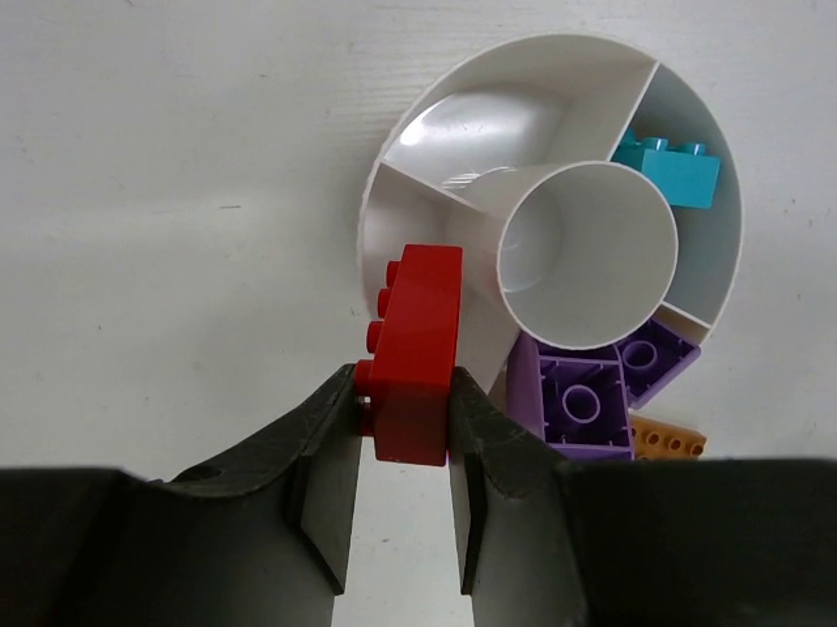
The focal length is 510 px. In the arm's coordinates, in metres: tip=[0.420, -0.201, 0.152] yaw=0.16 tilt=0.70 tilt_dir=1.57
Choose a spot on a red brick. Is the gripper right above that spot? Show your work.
Red brick: pixel (421, 327)
Spot straight below the gripper: (402, 376)
Gap right in the picture ≈ 0.006 m
Gap up in the picture ≈ 0.015 m
Picture right, in the arm's axes = (cos(yaw), sin(yaw)) = (cos(0.16), sin(0.16)) = (0.987, 0.159)
Picture up, in the arm's axes = (-sin(yaw), cos(yaw)) = (-0.159, 0.987)
Move = gap right × picture right + gap up × picture up = 0.006 × (0.987, 0.159) + 0.015 × (-0.159, 0.987) = (0.004, 0.016) m
New position = tip + move = (0.420, -0.201) + (0.004, 0.016) = (0.424, -0.185) m
Distance to move = √(0.004² + 0.016²) = 0.016 m
Lined up (within 0.02 m)? 0.016 < 0.02, so yes
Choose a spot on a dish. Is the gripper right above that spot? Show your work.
Dish: pixel (549, 59)
Spot straight below the gripper: (402, 376)
Gap right in the picture ≈ 0.063 m
Gap up in the picture ≈ 0.104 m
Picture right, in the arm's axes = (cos(yaw), sin(yaw)) = (cos(0.16), sin(0.16)) = (0.987, 0.159)
Picture up, in the arm's axes = (-sin(yaw), cos(yaw)) = (-0.159, 0.987)
Move = gap right × picture right + gap up × picture up = 0.063 × (0.987, 0.159) + 0.104 × (-0.159, 0.987) = (0.046, 0.113) m
New position = tip + move = (0.420, -0.201) + (0.046, 0.113) = (0.466, -0.088) m
Distance to move = √(0.046² + 0.113²) = 0.122 m
Lined up (within 0.02 m)? 0.122 ≥ 0.02, so no
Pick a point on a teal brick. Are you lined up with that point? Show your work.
Teal brick: pixel (667, 167)
Spot straight below the gripper: (402, 376)
Gap right in the picture ≈ 0.103 m
Gap up in the picture ≈ 0.063 m
Picture right, in the arm's axes = (cos(yaw), sin(yaw)) = (cos(0.16), sin(0.16)) = (0.987, 0.159)
Picture up, in the arm's axes = (-sin(yaw), cos(yaw)) = (-0.159, 0.987)
Move = gap right × picture right + gap up × picture up = 0.103 × (0.987, 0.159) + 0.063 × (-0.159, 0.987) = (0.092, 0.079) m
New position = tip + move = (0.420, -0.201) + (0.092, 0.079) = (0.512, -0.122) m
Distance to move = √(0.092² + 0.079²) = 0.121 m
Lined up (within 0.02 m)? 0.121 ≥ 0.02, so no
